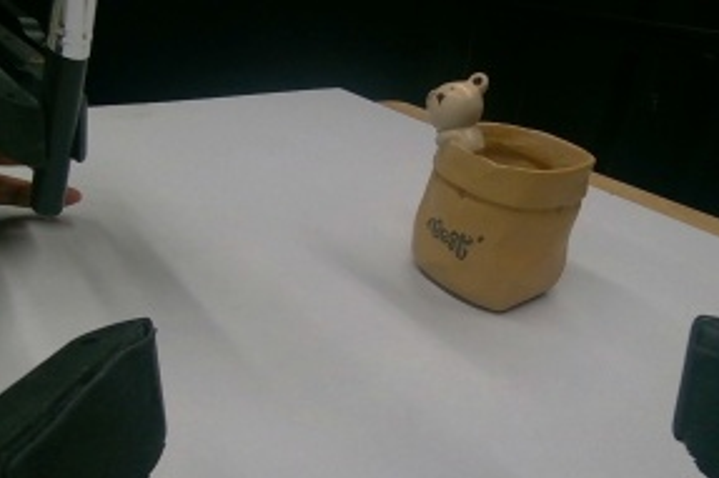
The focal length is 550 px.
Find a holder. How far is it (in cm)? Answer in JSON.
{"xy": [494, 218], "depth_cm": 25.9}
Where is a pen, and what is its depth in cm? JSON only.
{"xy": [71, 86], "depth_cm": 18.2}
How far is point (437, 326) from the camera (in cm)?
27.2
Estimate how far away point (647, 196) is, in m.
0.517
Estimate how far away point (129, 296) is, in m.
0.270
